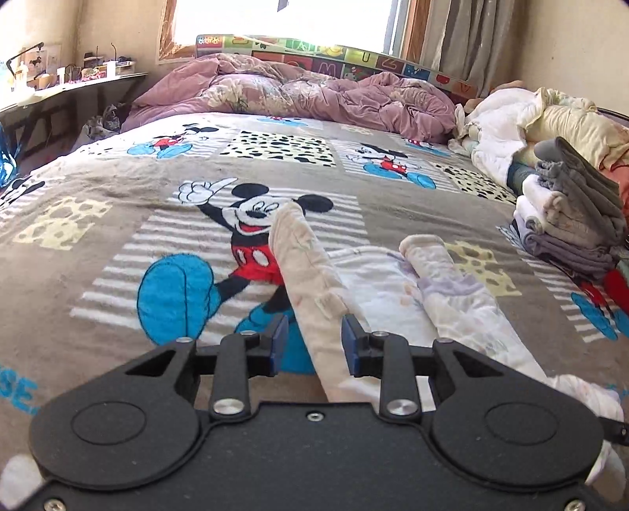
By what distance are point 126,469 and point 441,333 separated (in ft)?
0.825

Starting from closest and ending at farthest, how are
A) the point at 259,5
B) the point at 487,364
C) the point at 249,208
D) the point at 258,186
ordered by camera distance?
the point at 487,364
the point at 249,208
the point at 258,186
the point at 259,5

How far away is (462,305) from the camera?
0.826 feet

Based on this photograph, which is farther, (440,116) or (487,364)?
(440,116)

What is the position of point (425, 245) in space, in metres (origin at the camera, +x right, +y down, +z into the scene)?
(0.131, -0.010, 0.336)

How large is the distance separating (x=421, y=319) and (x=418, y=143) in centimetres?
112.6

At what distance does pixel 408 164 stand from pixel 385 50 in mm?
1210

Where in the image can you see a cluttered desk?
(71, 87)

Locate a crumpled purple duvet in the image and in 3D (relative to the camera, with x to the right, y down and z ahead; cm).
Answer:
(315, 94), at (-0.5, -74.1, 123.3)

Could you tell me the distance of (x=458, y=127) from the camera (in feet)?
4.088

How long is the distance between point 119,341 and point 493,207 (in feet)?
2.548

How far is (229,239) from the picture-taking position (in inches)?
13.41

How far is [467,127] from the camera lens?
116.8 centimetres

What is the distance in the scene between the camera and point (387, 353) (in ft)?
0.284

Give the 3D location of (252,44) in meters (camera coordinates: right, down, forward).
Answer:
(-0.356, -1.162, 1.300)

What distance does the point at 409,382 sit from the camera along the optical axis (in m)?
0.068

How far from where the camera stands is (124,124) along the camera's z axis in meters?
1.184

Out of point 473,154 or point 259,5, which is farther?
point 259,5

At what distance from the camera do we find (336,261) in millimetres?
307

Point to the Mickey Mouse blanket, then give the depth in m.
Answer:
[118,220], 0.338 m
